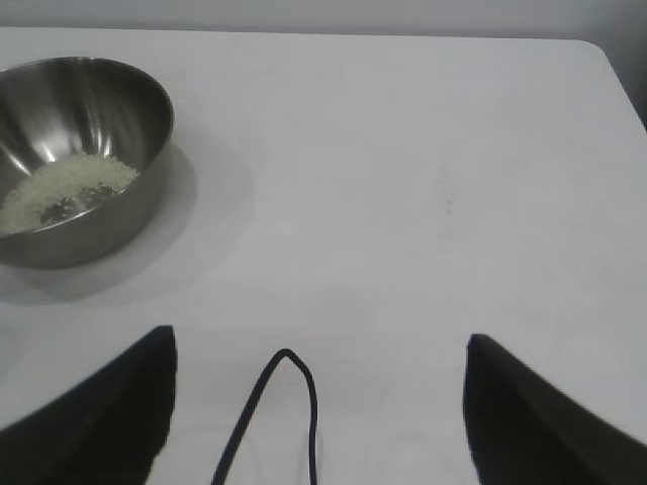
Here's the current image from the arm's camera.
> what depth is the point at <69, 135> at
(in inches)
18.6
> For this photo, is the point at <618, 368> or the point at <394, 149> closer to the camera?
point at <618, 368>
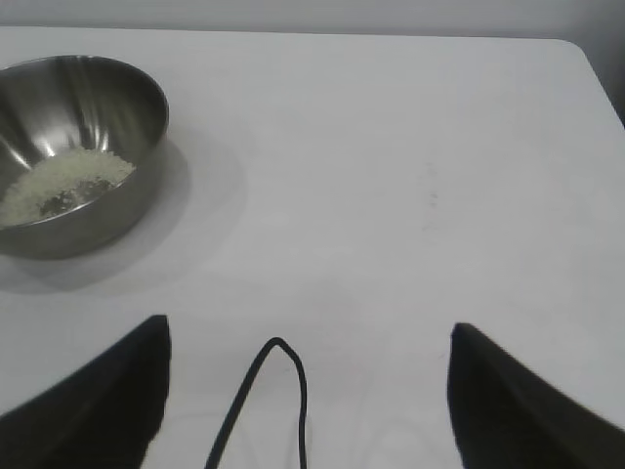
> what depth is the point at <379, 110> at
(in inches)
21.1
> For this photo, is the point at <259, 201> or the point at <65, 294> closer to the camera?
point at <65, 294>
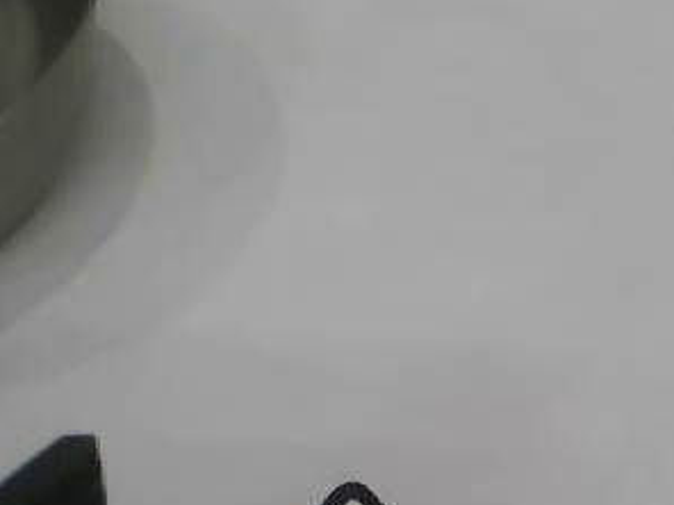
> what depth is the point at <461, 394> at
(in inches)
15.0
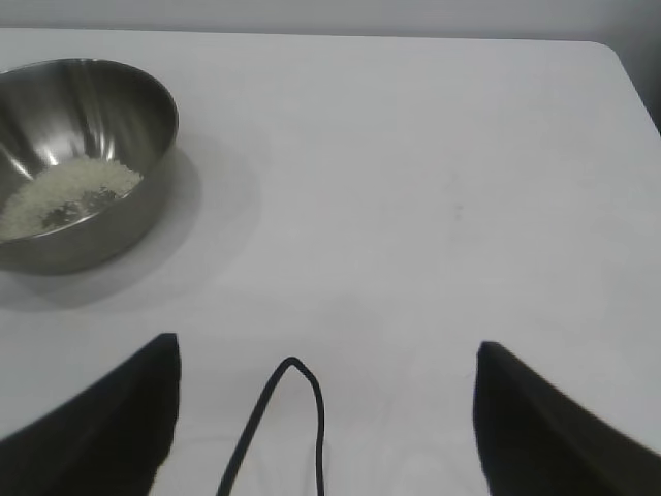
> what depth is the point at <468, 196> at
(in inches)
18.0
